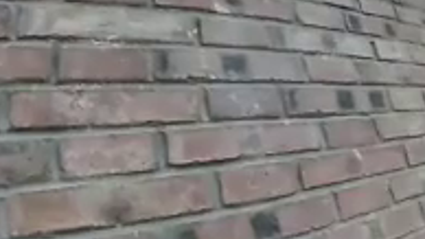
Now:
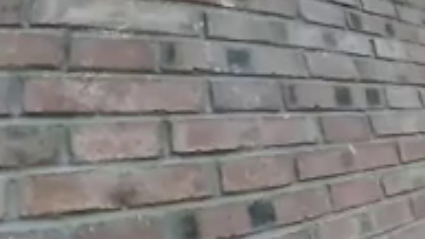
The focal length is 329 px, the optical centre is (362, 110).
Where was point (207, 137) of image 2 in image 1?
[204, 146]
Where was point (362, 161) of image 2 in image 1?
[368, 166]
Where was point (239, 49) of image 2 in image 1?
[235, 55]
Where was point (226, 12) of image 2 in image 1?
[221, 17]
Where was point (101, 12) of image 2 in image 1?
[91, 22]
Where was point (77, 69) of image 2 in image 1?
[66, 81]
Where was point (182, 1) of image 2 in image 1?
[175, 8]
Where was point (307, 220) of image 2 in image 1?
[314, 230]
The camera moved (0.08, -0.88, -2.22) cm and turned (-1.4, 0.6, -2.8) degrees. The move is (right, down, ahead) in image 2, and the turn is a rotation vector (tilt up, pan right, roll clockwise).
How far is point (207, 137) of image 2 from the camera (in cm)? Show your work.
Same point in image 1: (204, 146)
Lens distortion: too large to triangulate
Depth ~ 42.7 cm
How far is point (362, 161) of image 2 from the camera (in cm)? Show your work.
Same point in image 1: (368, 166)
Lens distortion: small
Corrected for the turn = (368, 166) rotated by (1.4, -0.6, 2.8) degrees = (362, 158)
Disparity in y = 158 - 161 = -3 px, too small to triangulate
Depth ~ 60.1 cm
